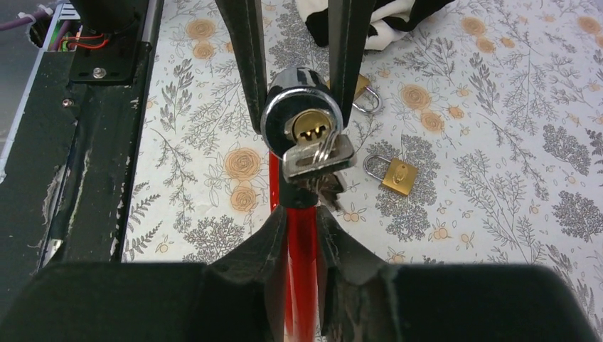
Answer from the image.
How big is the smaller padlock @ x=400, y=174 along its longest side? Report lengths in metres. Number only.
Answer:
0.059
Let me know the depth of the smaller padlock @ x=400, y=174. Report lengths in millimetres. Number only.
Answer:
337
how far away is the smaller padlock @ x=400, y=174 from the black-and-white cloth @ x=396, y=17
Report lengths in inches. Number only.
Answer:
8.4
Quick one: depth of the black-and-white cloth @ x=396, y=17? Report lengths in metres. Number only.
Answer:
0.397
